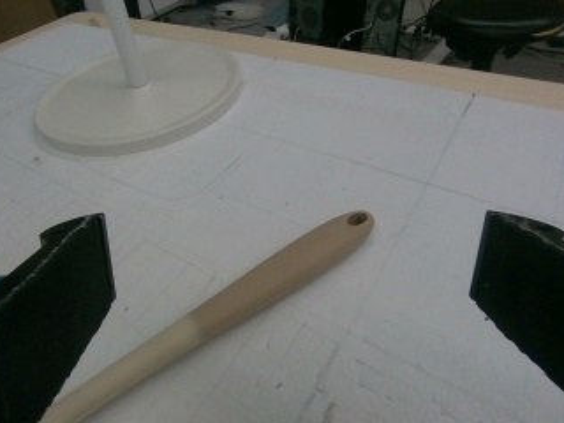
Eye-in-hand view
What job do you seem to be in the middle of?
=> Probably reaching to grasp a utensil
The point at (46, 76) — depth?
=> 44 cm
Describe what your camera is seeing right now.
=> A tan and beige utensil handle with a hole in its end lies on a white-covered table between two black gripper fingers, with a round white base behind it.
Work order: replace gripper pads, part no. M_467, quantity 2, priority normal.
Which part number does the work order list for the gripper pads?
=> M_467
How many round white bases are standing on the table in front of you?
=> There is one round white base.
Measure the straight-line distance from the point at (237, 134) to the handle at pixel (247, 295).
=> 17 cm
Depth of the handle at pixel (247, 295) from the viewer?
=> 19 cm
